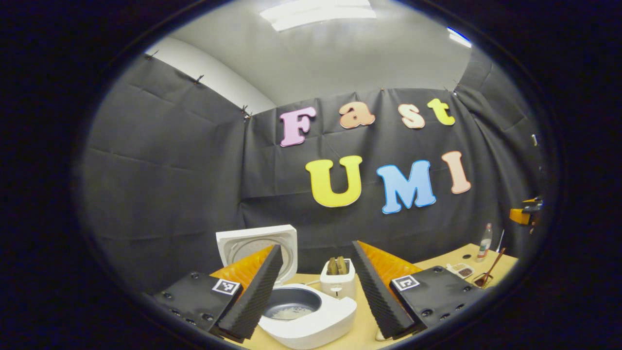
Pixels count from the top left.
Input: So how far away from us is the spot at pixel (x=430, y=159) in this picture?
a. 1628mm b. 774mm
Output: b
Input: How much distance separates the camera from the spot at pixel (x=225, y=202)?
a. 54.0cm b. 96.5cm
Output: b
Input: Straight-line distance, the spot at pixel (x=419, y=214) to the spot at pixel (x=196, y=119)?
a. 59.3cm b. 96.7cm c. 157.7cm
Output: c
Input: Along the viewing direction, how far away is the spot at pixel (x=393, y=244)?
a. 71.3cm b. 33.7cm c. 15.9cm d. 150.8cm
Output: a
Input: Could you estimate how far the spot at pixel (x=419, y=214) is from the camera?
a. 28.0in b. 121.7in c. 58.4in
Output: a
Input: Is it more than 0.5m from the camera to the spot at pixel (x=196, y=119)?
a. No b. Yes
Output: b
